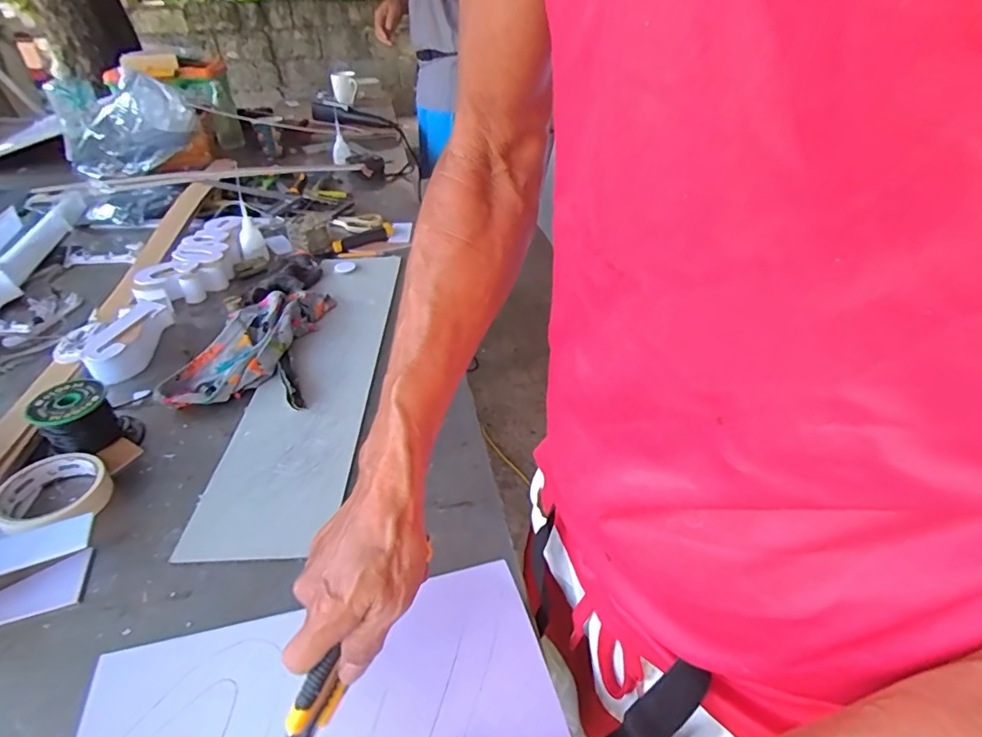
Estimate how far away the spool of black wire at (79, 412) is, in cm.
56.4
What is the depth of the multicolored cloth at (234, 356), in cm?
71.1
